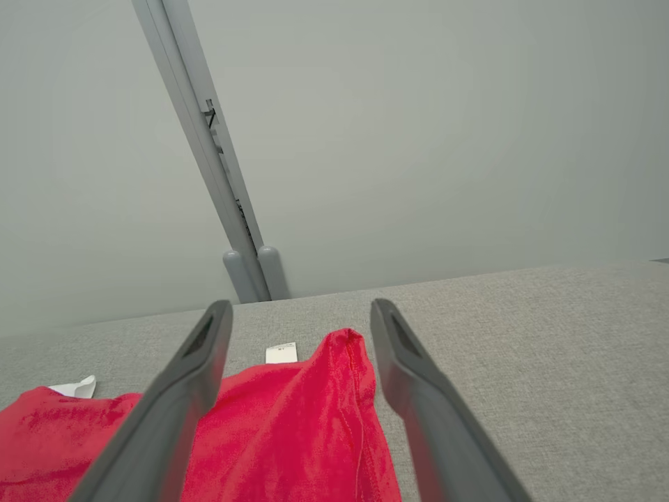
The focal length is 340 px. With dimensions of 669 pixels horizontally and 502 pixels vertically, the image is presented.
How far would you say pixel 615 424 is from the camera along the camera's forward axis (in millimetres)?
208

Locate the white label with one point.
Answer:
[281, 353]

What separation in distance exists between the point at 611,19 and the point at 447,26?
0.204 meters

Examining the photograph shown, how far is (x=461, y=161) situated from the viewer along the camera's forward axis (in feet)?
1.863

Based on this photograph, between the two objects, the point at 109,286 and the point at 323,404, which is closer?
the point at 323,404

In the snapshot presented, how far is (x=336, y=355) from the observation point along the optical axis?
0.831ft

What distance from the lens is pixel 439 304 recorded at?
0.315 m

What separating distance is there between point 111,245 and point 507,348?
667 mm

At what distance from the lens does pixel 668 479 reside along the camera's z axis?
0.591 feet

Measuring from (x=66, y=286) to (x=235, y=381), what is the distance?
662 mm

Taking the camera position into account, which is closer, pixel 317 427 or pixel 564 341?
pixel 317 427

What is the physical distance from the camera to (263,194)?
1.900 feet

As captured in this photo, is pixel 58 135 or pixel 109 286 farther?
pixel 109 286

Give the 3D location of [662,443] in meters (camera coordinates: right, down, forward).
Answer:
(0.183, 0.107, 0.196)

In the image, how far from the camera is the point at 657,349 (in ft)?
0.820

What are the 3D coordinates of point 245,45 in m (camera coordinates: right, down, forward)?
(-0.116, -0.266, 0.457)

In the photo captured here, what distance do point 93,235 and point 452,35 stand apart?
659mm

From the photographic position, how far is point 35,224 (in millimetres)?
585
